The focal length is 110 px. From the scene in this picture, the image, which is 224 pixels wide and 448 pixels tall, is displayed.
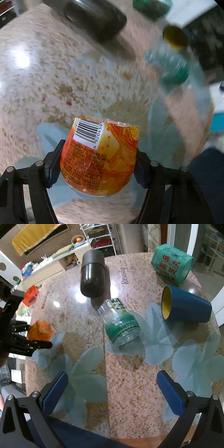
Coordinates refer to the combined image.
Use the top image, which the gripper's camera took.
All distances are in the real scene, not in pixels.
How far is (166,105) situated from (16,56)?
0.884 feet

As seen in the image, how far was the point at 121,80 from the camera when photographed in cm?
15.6

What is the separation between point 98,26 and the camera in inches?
5.56

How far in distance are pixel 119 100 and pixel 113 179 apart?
0.109 metres

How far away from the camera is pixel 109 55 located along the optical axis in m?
0.153

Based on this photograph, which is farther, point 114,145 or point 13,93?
point 13,93

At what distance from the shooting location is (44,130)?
115 millimetres

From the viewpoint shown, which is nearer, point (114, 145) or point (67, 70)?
point (114, 145)

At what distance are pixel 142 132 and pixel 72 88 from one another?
0.117 meters

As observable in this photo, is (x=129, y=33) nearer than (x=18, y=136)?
No

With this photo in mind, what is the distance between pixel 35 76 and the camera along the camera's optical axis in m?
0.114

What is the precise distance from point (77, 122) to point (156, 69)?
0.178 m

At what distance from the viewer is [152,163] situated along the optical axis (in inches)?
3.01

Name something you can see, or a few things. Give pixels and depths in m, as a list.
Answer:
- orange plastic cup [100, 155]: 0.062 m

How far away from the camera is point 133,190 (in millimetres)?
153

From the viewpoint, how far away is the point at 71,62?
13.3 cm

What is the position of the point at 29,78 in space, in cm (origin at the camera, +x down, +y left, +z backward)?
(-4.6, 10.9, -11.1)

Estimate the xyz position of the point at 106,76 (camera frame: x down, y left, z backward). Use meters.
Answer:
(-0.050, 0.007, -0.148)
